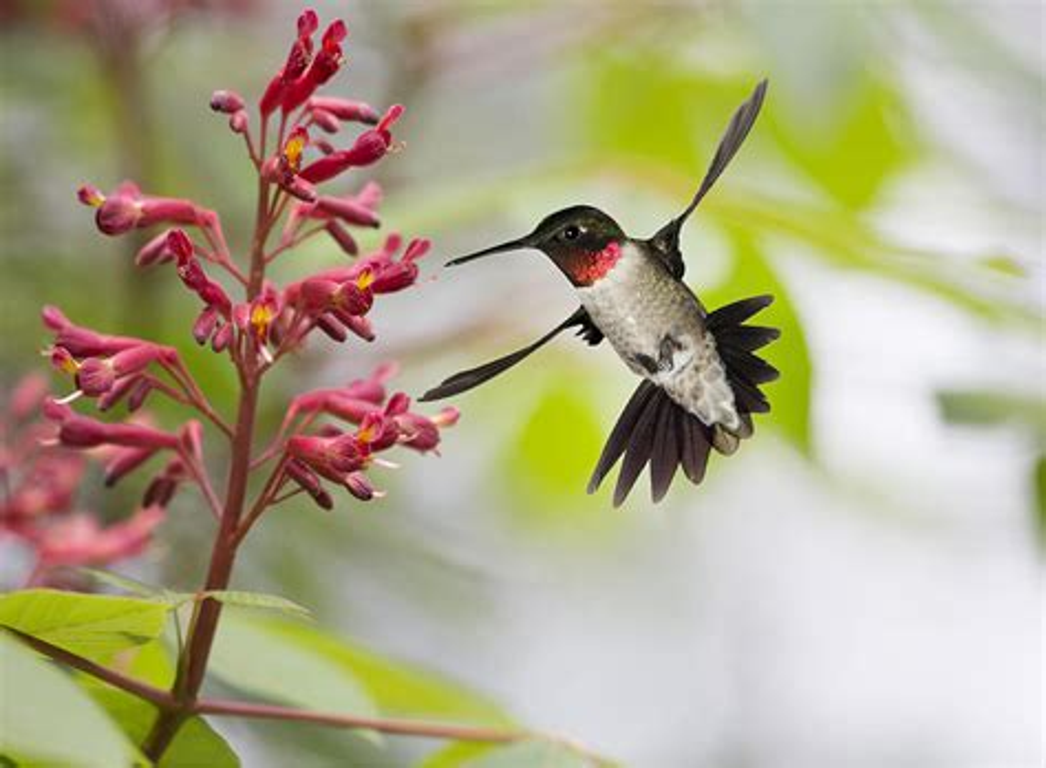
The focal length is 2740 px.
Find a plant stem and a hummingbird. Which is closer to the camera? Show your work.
Plant stem: at (226, 526), depth ≈ 53.9 cm
Hummingbird: at (654, 336), depth ≈ 42.1 cm
Compare the depths: 42.1 < 53.9
Closer: hummingbird
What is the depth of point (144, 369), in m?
0.546
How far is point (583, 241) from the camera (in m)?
0.433
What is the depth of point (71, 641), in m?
0.529
